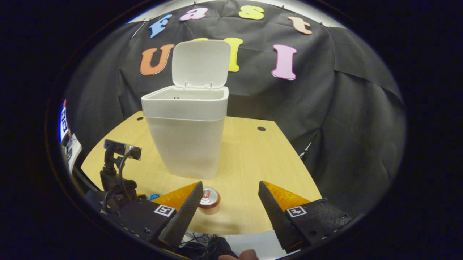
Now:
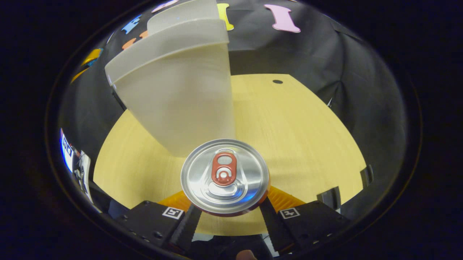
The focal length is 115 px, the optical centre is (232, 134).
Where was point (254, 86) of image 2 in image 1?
[240, 131]
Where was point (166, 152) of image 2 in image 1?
[162, 171]
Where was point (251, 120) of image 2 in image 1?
[230, 160]
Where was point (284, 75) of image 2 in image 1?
[269, 122]
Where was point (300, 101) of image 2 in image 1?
[274, 148]
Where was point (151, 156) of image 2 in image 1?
[149, 171]
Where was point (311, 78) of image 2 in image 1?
[293, 125]
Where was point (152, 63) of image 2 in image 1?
[179, 120]
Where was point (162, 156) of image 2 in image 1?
[159, 173]
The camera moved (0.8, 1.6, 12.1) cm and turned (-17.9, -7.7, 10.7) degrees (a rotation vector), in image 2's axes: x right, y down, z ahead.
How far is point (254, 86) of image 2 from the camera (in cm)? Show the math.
In image 1: (240, 131)
Lens distortion: too large to triangulate
Depth ≈ 47.8 cm
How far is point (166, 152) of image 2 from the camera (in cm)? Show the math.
In image 1: (162, 171)
Lens distortion: too large to triangulate
Depth ≈ 28.2 cm
